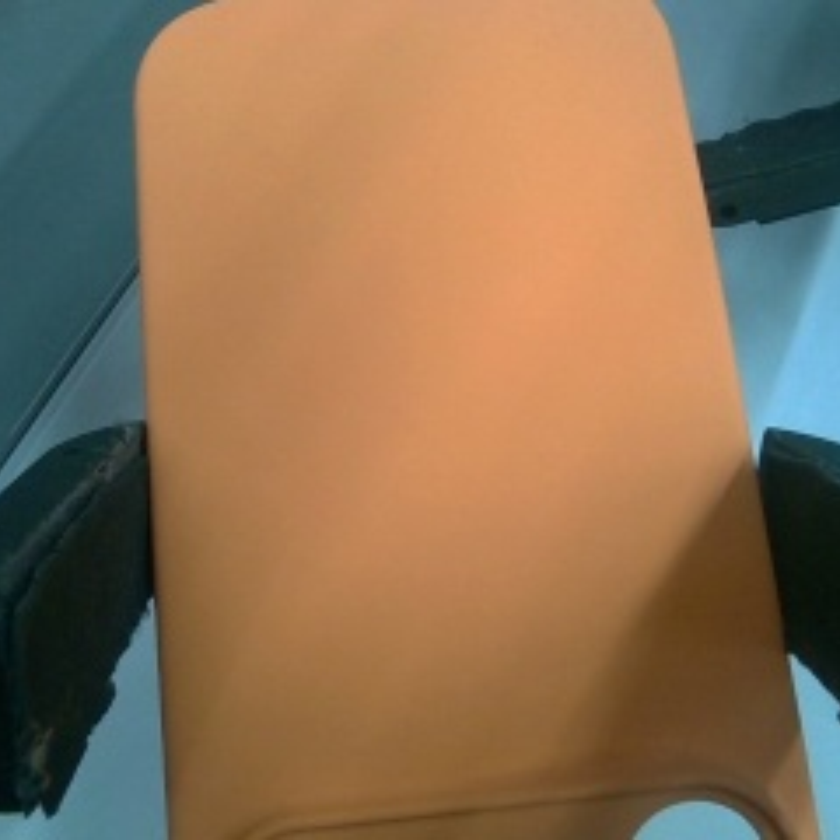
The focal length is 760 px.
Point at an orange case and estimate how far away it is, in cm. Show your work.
Position in the image: (439, 421)
Edges: (148, 435), (743, 410)
Size in pixels = √((743 - 148)² + (435 - 410)²) = 596 px
Physical size ≈ 6.7 cm
Distance = focal length × physical size / size in pixels = 760 × 6.7 / 596 = 8.5 cm
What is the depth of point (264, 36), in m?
0.094
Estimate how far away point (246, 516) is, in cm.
8.3
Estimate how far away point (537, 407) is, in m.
0.085
